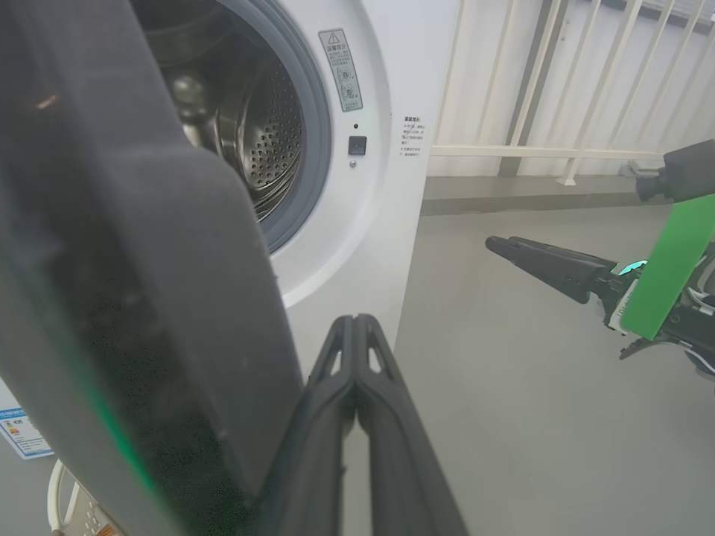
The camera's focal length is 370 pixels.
> What's the z-distance of pixel (551, 441) from the camera?
0.641 m
> What's the z-distance of pixel (658, 425) from the camera?
0.679 m
> What's the z-distance of pixel (634, 126) from the camera?
1.404 m
> What's the z-distance of pixel (507, 66) from the camera?
1.258 m
> What's the z-distance of pixel (588, 473) from the camera?
0.595 m
> What's the z-distance of pixel (351, 137) from the camera?
0.419 m
> Less than 0.8 m between the lens and pixel (588, 36)?
nope
